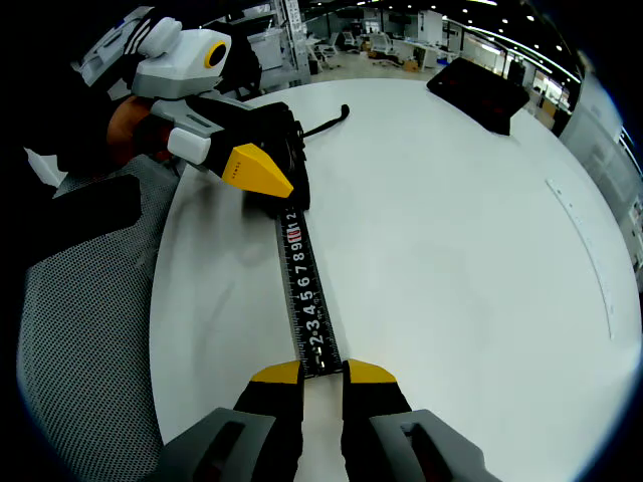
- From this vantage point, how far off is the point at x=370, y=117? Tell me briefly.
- From the viewpoint of this photo, the point at x=370, y=117 is 10.4 in away.
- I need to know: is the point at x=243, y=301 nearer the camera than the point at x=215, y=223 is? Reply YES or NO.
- YES
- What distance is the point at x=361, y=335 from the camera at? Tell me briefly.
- In camera coordinates, the point at x=361, y=335 has a depth of 5.3 in.
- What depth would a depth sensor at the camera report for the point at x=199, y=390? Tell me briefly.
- Seen from the camera, the point at x=199, y=390 lies at a depth of 4.7 in.
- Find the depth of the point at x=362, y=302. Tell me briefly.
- Seen from the camera, the point at x=362, y=302 lies at a depth of 5.7 in.
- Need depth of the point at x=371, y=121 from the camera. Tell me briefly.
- In camera coordinates, the point at x=371, y=121 has a depth of 10.2 in.
